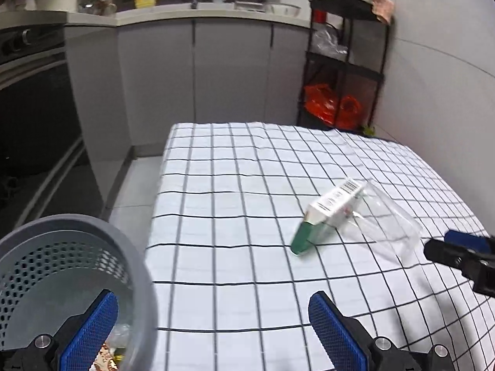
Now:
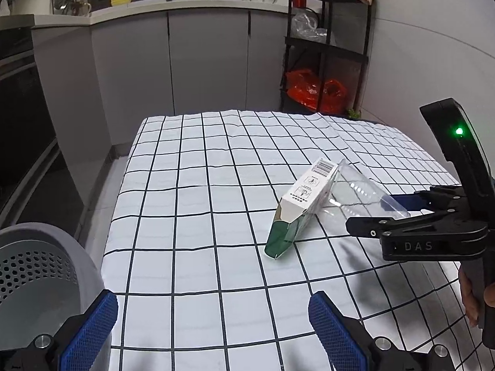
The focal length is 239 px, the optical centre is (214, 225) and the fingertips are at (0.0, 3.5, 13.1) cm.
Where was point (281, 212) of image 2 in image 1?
[309, 219]
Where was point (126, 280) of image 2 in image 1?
[171, 271]
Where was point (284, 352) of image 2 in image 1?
[308, 335]
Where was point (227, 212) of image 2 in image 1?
[259, 216]
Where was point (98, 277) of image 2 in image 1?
[145, 267]
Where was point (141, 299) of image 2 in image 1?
[186, 287]
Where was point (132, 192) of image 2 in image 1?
[170, 193]
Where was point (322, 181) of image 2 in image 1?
[346, 196]
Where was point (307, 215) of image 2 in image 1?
[327, 224]
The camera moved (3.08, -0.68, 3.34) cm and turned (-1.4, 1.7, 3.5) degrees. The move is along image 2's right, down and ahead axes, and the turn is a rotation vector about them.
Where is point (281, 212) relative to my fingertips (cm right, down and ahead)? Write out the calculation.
Same point in image 1: (309, 219)
Lens distortion: too large to triangulate
Estimated depth: about 19.6 cm
Right of the camera: about 5.7 cm
Down from the camera: about -1.1 cm
Offset = (right, down, depth) - fingertips = (5.7, -1.1, 19.6) - (0.0, 3.5, 13.1) = (5.7, -4.6, 6.5) cm
Between the fingers? no
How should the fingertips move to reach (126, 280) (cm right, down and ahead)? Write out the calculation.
Same point in image 1: (171, 271)
Lens distortion: too large to triangulate
Estimated depth: about 19.6 cm
Right of the camera: about -7.7 cm
Down from the camera: about 4.9 cm
Offset = (right, down, depth) - fingertips = (-7.7, 4.9, 19.6) - (0.0, 3.5, 13.1) = (-7.7, 1.4, 6.5) cm
Between the fingers? no
